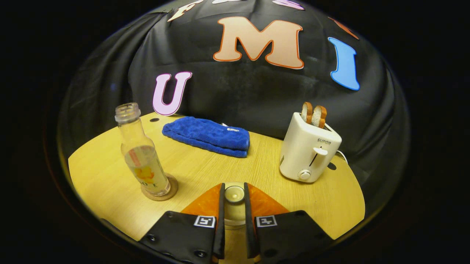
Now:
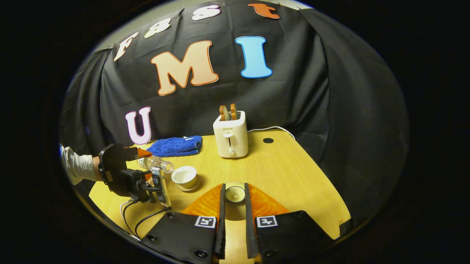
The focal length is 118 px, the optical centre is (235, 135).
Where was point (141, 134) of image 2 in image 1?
[167, 102]
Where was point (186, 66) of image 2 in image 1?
[266, 38]
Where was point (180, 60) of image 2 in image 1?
[259, 29]
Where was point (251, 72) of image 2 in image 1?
[340, 77]
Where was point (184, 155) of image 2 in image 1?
[222, 153]
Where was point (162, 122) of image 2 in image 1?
[200, 95]
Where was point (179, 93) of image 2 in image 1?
[242, 66]
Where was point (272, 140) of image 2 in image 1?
[335, 168]
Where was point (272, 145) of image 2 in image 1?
[335, 174]
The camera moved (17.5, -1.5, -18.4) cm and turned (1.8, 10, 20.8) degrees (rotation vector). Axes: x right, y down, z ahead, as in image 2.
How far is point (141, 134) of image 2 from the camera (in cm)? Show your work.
Match in image 1: (167, 102)
Lens distortion: too large to triangulate
Estimated depth ~ 70.6 cm
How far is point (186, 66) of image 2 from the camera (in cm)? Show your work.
Match in image 1: (266, 38)
Lens distortion: too large to triangulate
Estimated depth ~ 50.7 cm
